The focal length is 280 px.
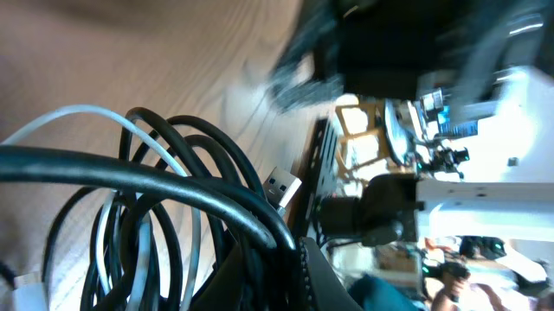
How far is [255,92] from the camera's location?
1.242 ft

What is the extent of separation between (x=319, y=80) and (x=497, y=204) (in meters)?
0.274

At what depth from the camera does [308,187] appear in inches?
17.61

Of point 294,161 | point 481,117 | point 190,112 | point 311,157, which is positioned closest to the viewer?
point 481,117

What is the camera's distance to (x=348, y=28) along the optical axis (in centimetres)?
16.0

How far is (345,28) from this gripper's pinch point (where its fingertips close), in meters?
0.131

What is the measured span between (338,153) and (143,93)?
407 millimetres

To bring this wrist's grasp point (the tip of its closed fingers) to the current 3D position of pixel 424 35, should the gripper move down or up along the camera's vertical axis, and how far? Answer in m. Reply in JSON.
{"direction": "up", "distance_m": 0.095}

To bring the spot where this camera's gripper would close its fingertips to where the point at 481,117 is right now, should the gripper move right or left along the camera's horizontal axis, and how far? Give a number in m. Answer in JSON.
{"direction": "right", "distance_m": 0.094}

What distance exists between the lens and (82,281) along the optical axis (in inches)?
7.00

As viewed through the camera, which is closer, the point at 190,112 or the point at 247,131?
the point at 190,112

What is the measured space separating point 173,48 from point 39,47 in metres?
0.111

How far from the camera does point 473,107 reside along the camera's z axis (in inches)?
4.98

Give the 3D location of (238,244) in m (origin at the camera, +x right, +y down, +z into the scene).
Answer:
(-0.012, 0.026, 0.082)

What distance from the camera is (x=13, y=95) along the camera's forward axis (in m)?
0.161

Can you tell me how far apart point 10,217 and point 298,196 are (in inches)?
13.20

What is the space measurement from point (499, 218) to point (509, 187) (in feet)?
0.169

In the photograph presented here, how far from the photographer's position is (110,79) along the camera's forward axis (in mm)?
210

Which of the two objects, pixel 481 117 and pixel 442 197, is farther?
pixel 442 197

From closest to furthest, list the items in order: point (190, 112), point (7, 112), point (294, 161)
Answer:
point (7, 112) < point (190, 112) < point (294, 161)

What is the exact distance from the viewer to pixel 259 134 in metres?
0.374

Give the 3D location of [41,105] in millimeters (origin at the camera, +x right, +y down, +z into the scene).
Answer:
(-146, -31, 171)

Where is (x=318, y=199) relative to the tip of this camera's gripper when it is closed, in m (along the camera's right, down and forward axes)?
(0.062, 0.035, 0.344)

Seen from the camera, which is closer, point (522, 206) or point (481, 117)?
point (481, 117)

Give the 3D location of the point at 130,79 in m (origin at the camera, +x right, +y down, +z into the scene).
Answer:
(-0.120, -0.062, 0.224)

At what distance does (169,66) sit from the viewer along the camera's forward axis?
10.20 inches
